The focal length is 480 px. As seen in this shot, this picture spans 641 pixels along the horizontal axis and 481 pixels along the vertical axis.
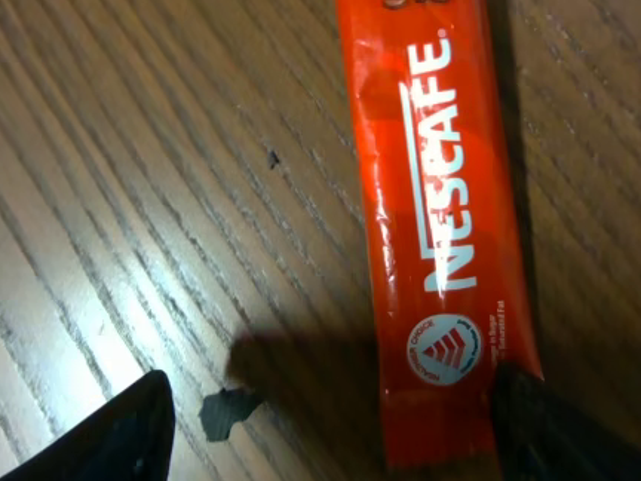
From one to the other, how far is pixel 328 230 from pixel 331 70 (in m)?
0.035

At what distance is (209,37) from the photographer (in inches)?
4.29

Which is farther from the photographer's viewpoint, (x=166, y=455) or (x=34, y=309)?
(x=34, y=309)

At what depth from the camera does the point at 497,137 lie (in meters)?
0.092

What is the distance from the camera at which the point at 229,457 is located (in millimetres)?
111

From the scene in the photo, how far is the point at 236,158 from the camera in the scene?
109mm

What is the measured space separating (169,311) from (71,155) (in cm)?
4.5

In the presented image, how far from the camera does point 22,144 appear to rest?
0.118m

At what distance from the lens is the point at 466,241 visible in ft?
0.299

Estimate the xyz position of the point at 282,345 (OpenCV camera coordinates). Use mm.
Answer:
(-8, 23, 108)

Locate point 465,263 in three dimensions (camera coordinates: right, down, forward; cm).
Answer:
(2.7, 0.4, 9.1)

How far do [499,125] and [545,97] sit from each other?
0.044 feet

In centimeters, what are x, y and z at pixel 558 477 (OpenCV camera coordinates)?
(3.5, 3.4, 7.0)

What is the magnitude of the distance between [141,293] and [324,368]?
0.152ft

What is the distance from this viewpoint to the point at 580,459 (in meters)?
0.063

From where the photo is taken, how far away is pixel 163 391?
0.299ft

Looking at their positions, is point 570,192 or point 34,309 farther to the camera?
point 34,309

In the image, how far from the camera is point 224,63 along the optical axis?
0.356 feet

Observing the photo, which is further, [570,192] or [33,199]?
[33,199]

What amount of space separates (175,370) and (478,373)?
2.66 inches

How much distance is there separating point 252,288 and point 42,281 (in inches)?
2.13
